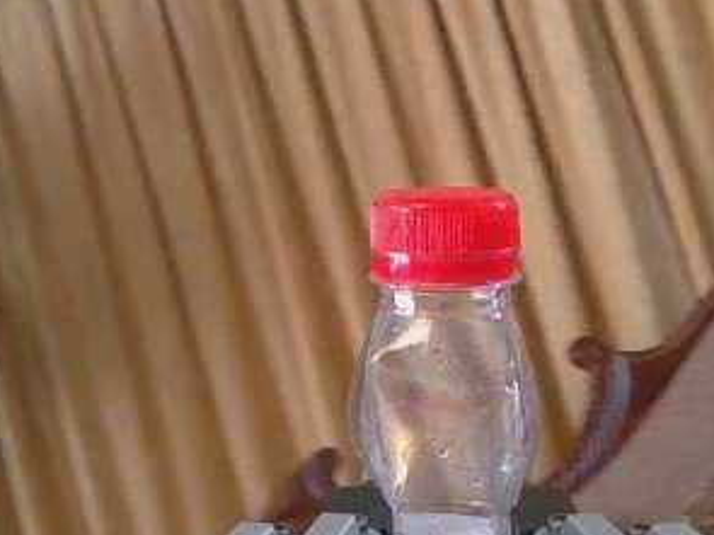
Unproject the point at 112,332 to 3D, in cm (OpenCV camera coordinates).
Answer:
(-65.7, 17.8, 259.5)

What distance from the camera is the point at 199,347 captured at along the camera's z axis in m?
2.527

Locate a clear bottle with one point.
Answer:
(441,403)

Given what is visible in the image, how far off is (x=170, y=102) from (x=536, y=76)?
96.7 cm

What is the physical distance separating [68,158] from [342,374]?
973mm

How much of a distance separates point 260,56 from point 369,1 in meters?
0.318

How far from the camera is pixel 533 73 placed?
2.264m

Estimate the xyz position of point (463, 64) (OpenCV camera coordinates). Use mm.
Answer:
(263, -496, 2319)

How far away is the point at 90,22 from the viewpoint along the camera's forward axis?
2.618m

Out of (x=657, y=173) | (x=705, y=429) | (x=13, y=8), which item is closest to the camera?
(x=705, y=429)

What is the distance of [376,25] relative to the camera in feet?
7.876

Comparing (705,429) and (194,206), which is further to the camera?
(194,206)

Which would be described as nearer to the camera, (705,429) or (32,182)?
(705,429)

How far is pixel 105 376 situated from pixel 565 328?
1.243m

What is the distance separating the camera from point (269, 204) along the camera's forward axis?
247.3 cm

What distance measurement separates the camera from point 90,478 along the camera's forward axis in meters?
2.594

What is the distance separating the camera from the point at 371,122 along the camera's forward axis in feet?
7.872

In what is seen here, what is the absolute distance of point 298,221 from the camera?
2452 millimetres
